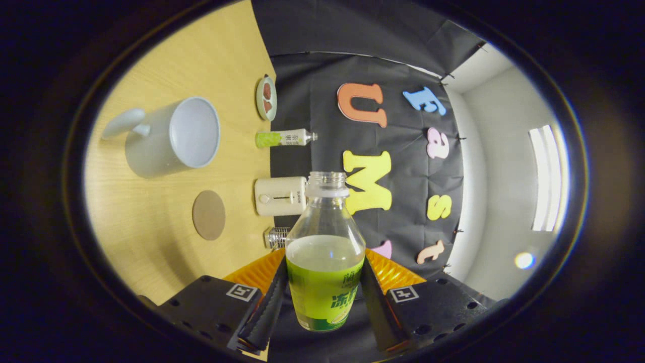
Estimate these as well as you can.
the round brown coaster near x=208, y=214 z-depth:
27.3 cm.
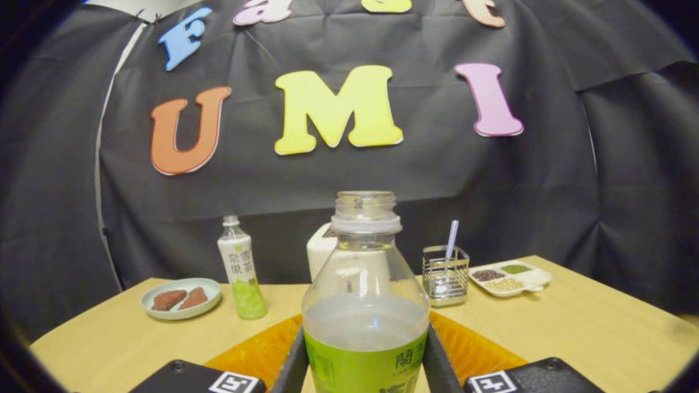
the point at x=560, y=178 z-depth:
62.1 cm.
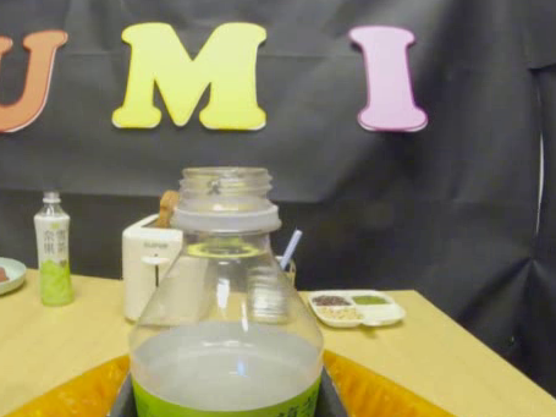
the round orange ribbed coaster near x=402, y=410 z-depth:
9.6 cm.
